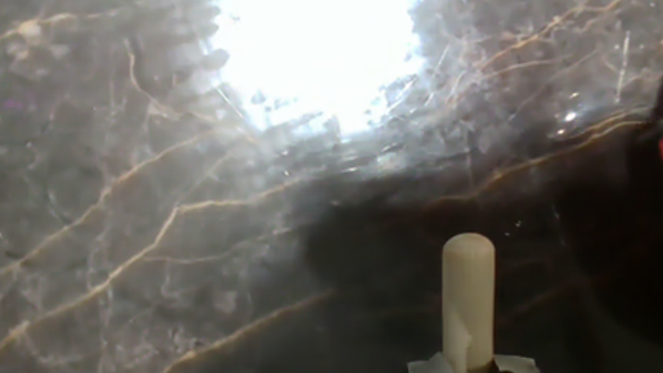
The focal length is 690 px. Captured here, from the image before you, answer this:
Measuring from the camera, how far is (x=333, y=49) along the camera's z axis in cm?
23.7

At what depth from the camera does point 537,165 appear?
24.1 centimetres

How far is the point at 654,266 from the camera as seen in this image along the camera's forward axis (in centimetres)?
24.5

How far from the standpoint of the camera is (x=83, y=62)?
236 mm

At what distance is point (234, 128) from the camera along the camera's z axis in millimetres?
238

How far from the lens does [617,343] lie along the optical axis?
24.7cm

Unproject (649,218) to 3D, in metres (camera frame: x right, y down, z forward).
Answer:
(0.113, 0.011, 0.243)

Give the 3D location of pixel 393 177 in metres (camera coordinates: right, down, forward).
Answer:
(0.022, -0.003, 0.241)

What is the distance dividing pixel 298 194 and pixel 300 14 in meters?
0.060

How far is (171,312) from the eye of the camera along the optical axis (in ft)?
0.800

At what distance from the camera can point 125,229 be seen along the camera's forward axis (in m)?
0.241

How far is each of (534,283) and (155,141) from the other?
0.141 meters

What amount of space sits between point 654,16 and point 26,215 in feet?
0.734

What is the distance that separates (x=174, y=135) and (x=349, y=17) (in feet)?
0.233

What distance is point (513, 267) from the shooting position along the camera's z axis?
0.244 meters

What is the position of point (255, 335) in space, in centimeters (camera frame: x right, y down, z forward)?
(-2.7, 5.3, 24.5)

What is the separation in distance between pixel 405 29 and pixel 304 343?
11.4 centimetres
